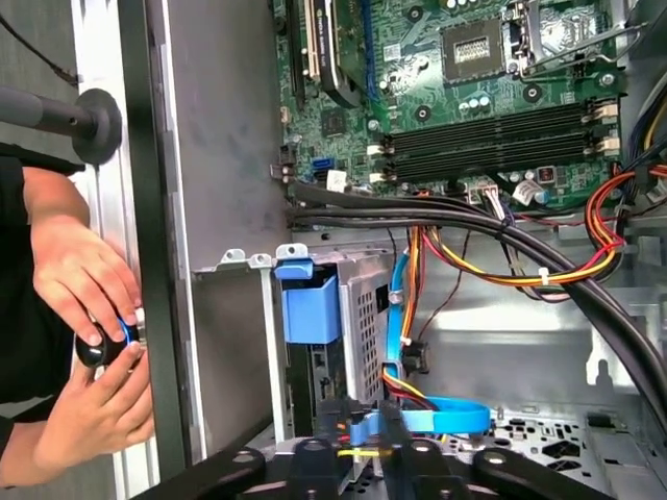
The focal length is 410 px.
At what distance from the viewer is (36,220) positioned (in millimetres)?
479

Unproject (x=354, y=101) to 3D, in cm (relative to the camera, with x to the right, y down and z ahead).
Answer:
(1.5, -10.9, 29.4)

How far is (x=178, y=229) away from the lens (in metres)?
0.210

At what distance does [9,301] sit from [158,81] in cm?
64.3

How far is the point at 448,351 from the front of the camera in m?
0.325

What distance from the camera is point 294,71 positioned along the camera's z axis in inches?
13.31

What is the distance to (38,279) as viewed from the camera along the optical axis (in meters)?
0.407

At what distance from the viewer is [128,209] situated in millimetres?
453

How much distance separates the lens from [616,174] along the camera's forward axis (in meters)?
0.251

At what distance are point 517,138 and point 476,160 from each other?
0.099ft

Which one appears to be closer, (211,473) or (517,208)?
(211,473)

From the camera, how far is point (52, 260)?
16.27 inches

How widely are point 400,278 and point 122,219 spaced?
0.341 metres

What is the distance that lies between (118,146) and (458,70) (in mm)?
364

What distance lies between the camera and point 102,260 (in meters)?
0.420

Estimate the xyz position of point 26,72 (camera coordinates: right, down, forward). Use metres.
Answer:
(-1.374, -0.816, 1.824)

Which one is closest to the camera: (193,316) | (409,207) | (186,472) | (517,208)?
(186,472)

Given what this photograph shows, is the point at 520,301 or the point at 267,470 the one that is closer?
the point at 267,470

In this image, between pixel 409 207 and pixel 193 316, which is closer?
pixel 193 316

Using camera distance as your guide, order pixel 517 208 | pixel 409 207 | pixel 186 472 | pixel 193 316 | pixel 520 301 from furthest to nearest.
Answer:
pixel 520 301
pixel 517 208
pixel 409 207
pixel 193 316
pixel 186 472

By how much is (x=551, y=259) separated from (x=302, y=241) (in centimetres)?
20.4

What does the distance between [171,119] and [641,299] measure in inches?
10.65

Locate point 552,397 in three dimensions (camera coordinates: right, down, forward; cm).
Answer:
(16.0, 10.4, 29.7)
